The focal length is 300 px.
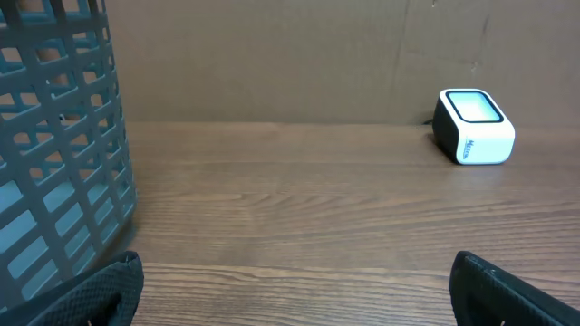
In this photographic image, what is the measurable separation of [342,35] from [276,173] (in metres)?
0.287

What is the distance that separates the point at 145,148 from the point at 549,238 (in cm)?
60.1

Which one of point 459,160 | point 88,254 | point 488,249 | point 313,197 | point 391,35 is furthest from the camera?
point 391,35

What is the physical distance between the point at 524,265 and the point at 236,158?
40.3cm

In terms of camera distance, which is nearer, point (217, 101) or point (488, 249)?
point (488, 249)

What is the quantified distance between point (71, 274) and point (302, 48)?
485 mm

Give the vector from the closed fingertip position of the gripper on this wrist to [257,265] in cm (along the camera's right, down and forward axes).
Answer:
(-3.3, 7.2, 20.8)

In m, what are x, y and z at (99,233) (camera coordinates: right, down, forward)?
(-0.170, 0.062, 0.258)

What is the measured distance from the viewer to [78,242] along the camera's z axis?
235mm

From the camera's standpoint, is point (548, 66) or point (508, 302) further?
point (548, 66)

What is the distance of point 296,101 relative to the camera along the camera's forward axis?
0.603m

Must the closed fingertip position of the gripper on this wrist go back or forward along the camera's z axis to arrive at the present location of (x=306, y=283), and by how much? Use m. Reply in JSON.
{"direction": "forward", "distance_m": 0.189}

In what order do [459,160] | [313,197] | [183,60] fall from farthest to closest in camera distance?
[183,60] > [459,160] > [313,197]

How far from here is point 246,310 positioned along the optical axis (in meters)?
0.261

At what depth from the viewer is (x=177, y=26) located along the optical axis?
54.5cm

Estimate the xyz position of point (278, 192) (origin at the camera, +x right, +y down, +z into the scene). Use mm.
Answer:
(-17, 40, 411)

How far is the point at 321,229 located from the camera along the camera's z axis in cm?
34.9

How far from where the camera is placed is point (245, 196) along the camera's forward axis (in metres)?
0.406

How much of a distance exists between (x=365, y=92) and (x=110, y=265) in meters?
0.569

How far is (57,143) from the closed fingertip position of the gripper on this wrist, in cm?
20.2

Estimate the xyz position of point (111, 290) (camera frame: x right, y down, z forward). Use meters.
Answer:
(-0.049, 0.035, 0.081)

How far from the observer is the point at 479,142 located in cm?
44.6

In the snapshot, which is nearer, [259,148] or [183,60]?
[259,148]

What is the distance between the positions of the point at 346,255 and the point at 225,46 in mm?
443

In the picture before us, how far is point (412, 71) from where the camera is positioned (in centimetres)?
56.0

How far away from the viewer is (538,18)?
507 millimetres

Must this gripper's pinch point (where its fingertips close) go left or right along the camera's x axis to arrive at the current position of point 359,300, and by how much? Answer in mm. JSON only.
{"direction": "right", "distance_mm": 64}
